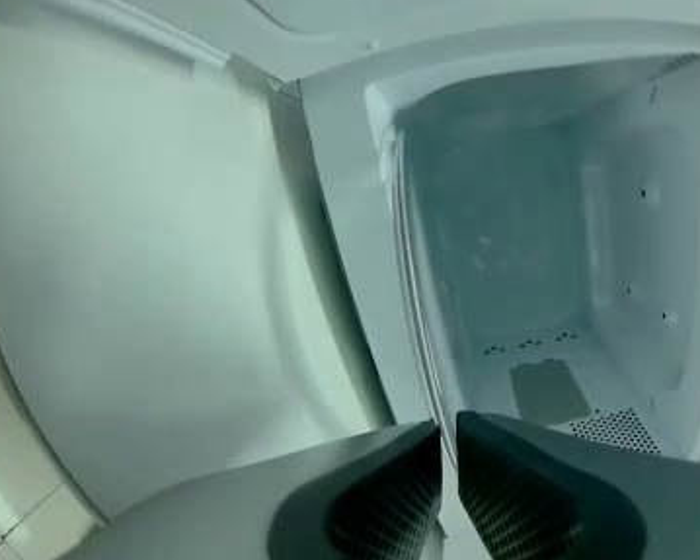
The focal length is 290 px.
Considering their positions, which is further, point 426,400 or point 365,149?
point 426,400

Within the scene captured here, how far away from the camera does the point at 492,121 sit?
27.4 centimetres

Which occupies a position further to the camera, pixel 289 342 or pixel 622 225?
pixel 622 225

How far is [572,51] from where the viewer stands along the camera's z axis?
84mm

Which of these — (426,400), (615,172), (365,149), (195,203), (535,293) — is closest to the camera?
(195,203)

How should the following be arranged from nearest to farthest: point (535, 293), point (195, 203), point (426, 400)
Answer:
1. point (195, 203)
2. point (426, 400)
3. point (535, 293)

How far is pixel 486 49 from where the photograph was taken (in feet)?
0.307

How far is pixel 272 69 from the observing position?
0.318ft

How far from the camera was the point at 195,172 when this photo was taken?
0.313 feet

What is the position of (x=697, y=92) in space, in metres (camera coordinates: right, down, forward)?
(0.173, -0.106, 0.068)

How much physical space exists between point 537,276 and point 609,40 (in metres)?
0.323

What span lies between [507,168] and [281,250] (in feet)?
1.009

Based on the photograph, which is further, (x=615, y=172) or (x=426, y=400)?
(x=615, y=172)

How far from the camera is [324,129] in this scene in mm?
126

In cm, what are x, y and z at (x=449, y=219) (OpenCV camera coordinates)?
(12.3, -7.8, 35.5)

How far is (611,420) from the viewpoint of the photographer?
0.191 m

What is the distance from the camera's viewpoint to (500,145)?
30.3 centimetres

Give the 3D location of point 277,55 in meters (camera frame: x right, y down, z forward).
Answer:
(-0.029, -0.075, 0.090)

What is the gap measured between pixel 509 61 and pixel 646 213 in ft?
0.637

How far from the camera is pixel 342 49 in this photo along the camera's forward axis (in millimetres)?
92

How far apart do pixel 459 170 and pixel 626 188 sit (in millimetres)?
195

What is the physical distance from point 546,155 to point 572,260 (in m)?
0.147

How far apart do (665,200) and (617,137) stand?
3.52 inches
